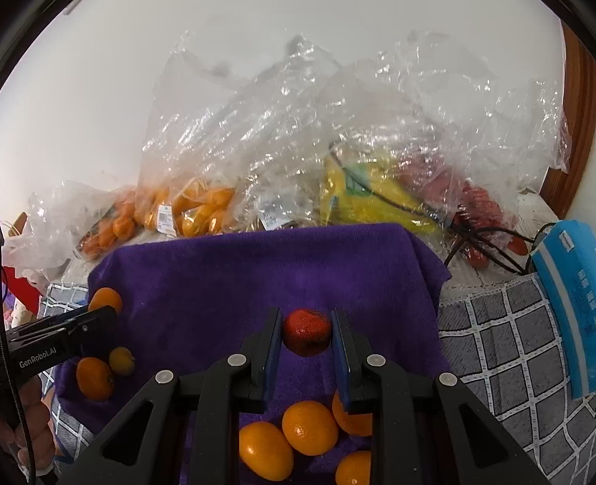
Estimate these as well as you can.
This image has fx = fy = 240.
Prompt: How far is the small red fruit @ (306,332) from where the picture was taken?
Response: about 0.10 meters

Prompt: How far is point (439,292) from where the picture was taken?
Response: about 0.15 meters

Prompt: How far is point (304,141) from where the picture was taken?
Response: about 0.22 meters

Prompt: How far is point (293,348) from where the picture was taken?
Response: about 0.10 meters

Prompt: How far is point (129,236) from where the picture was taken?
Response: about 0.32 meters

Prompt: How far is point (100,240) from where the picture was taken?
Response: about 0.30 meters

